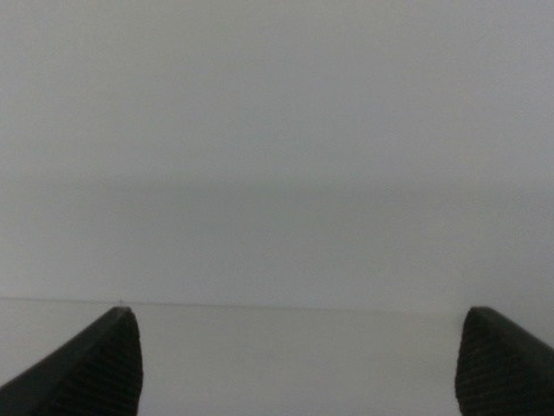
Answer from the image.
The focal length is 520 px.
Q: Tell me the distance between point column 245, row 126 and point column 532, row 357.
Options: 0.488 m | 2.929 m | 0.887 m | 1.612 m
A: 0.488 m
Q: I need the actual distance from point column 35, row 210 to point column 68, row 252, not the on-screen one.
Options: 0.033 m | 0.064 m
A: 0.064 m
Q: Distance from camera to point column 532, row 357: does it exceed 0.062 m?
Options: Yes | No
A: Yes
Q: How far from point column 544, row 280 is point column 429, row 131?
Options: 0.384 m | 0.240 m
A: 0.240 m
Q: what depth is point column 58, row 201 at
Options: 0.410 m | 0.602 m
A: 0.602 m
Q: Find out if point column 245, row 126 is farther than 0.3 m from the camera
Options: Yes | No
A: Yes
